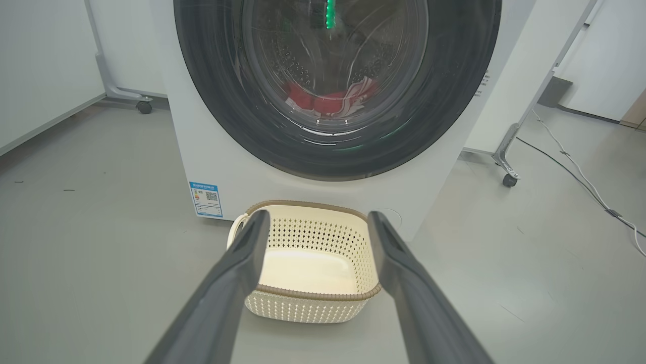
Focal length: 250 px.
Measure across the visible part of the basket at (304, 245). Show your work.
Physical span ~ 22.0 cm
Edges: (304, 202), (304, 322)
Span in the image = 322 - 202 = 120 px
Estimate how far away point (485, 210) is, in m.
0.84
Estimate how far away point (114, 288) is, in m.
0.45
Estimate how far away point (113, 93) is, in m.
0.89
